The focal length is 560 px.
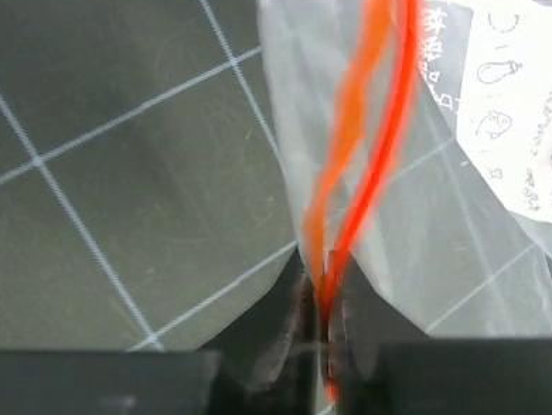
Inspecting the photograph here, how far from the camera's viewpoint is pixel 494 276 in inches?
15.48

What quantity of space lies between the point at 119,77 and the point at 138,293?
0.112 metres

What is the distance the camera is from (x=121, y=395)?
0.034 m

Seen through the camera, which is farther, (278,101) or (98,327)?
(278,101)

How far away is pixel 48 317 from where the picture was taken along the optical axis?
288 mm

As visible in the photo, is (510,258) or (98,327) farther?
(510,258)

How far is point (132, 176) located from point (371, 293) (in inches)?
8.31

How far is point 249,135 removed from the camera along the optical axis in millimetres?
312

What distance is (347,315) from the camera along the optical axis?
9.4 cm

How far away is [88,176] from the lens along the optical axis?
0.935 ft

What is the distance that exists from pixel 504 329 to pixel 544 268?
0.185 ft

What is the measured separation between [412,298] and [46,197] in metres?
0.232

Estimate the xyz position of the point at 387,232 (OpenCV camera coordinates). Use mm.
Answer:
(73, 16, 358)

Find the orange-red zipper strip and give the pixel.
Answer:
(389,142)

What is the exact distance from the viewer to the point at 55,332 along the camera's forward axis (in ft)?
0.953

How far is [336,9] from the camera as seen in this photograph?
0.322 metres

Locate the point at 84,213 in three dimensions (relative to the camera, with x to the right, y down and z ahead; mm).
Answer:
(-94, 3, 287)
